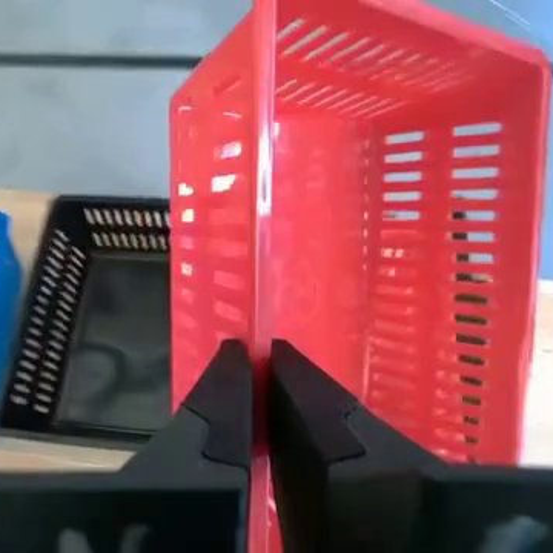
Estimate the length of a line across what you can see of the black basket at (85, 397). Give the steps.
Physical span ≈ 16.0 cm
Opposite edges: (83, 443), (90, 199)
Apparent span = √((90 - 83)² + (443 - 199)²) = 244 px
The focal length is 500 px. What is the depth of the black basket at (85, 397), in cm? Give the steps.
Depth = focal length · physical span / apparent span = 500 · 16.0 / 244 = 32.8 cm
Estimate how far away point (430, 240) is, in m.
0.196
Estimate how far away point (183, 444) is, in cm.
6.1
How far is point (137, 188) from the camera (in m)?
1.545
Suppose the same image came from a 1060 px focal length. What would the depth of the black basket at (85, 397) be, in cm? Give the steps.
Depth = focal length · physical span / apparent span = 1060 · 16.0 / 244 = 69.5 cm
